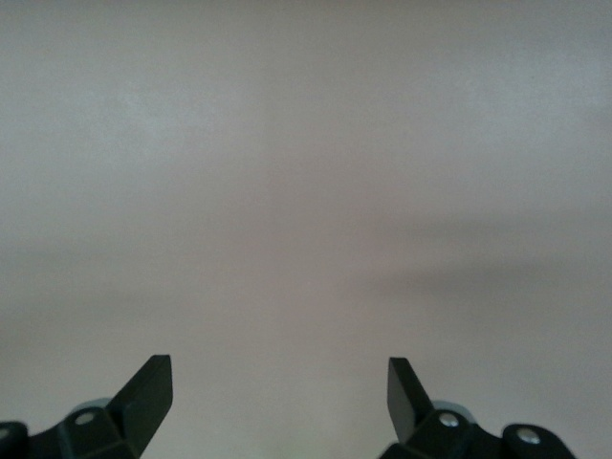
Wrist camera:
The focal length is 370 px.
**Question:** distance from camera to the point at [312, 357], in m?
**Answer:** 0.607 m

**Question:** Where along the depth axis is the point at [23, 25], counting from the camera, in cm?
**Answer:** 50.7 cm

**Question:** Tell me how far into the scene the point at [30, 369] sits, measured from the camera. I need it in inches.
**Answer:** 24.4 in

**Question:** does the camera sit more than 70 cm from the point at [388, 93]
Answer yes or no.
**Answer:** No

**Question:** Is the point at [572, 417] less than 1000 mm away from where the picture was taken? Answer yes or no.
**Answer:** Yes

